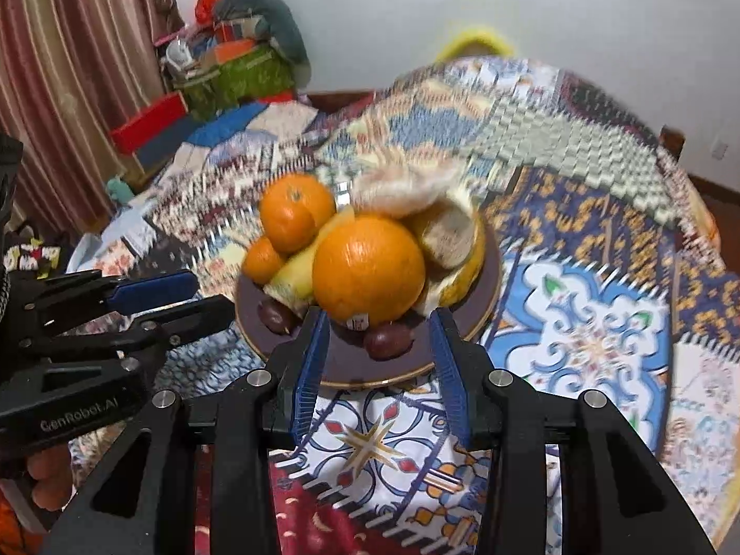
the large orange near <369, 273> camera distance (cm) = 16.3
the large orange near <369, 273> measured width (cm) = 6.2
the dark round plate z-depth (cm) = 17.2
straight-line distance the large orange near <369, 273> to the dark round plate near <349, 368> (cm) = 5.7
